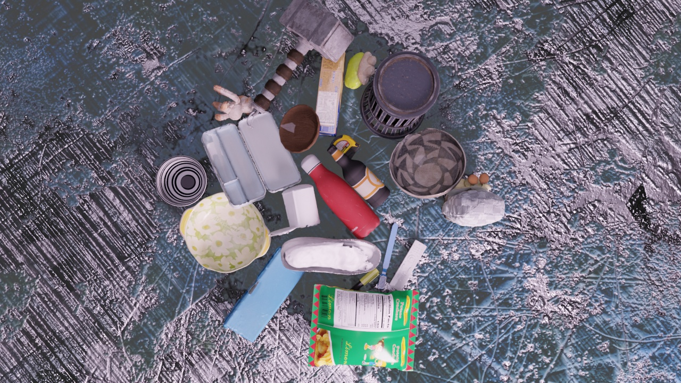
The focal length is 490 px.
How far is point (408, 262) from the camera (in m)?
1.201
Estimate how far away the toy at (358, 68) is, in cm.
117.6
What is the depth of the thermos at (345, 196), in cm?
117.9
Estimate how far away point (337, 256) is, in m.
1.126
